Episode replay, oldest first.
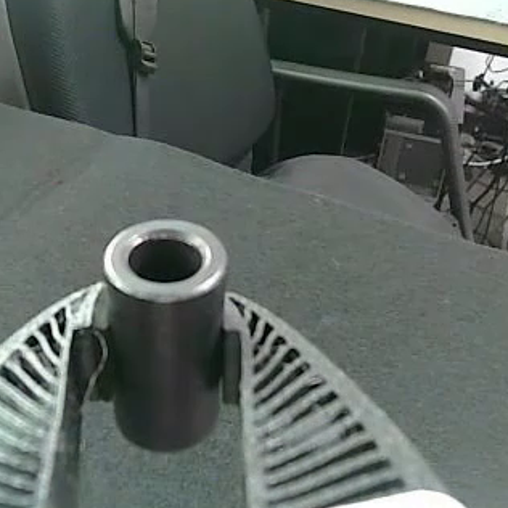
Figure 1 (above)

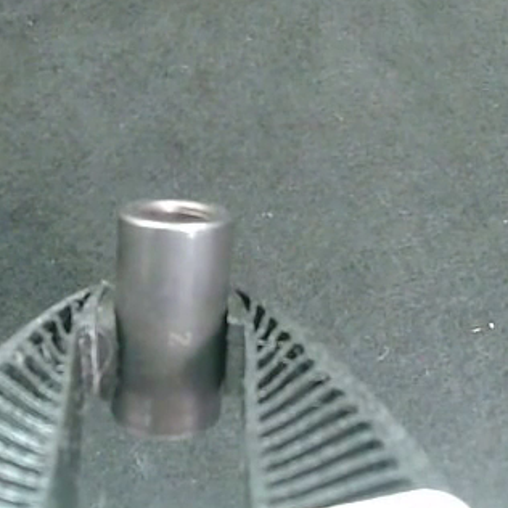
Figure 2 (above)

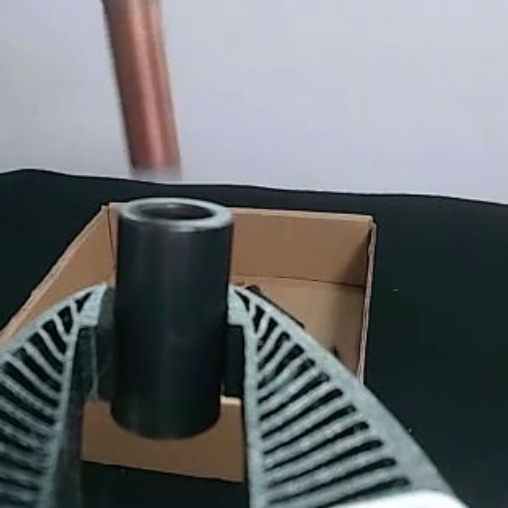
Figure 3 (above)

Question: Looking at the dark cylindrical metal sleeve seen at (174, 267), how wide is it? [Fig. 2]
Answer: Maybe 0.018m.

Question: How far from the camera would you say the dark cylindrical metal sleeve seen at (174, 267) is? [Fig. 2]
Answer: 0.116m, roughly.

